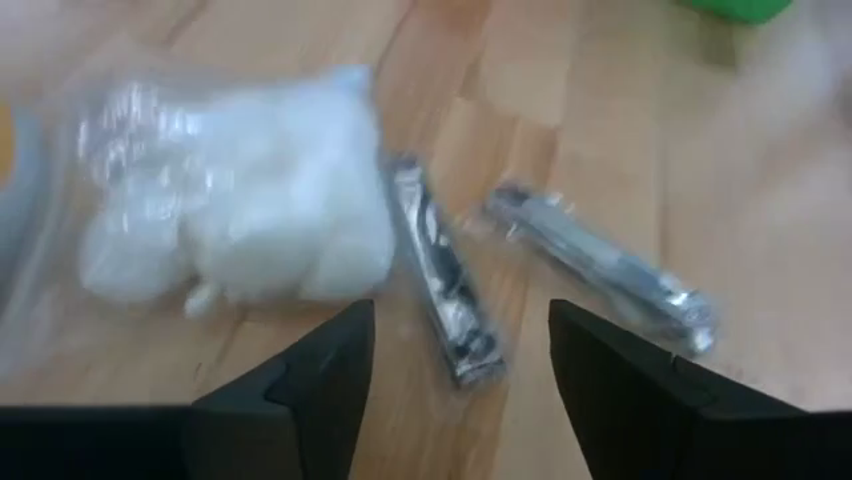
Lining my fingers up with the thin silvery clipper at (471, 352) takes a sideways move of 0.002 m to the right.
In the tool frame, the up-or-down offset from the tool line to the thin silvery clipper at (471, 352) is 0.015 m down.
Projected onto the approach axis, the distance from the fingertips to the thin silvery clipper at (471, 352) comes to 0.007 m.
